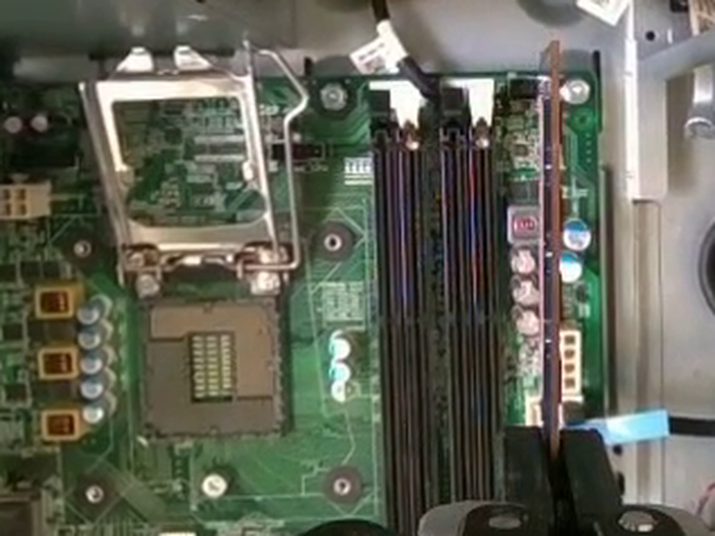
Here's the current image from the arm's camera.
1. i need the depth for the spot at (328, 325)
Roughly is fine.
The spot at (328, 325) sits about 28cm away.
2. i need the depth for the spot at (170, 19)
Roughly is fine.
The spot at (170, 19) sits about 20cm away.
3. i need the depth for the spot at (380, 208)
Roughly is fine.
The spot at (380, 208) sits about 26cm away.
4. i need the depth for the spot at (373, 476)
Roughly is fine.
The spot at (373, 476) sits about 28cm away.
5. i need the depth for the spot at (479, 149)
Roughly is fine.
The spot at (479, 149) sits about 26cm away.
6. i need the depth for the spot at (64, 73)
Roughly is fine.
The spot at (64, 73) sits about 28cm away.
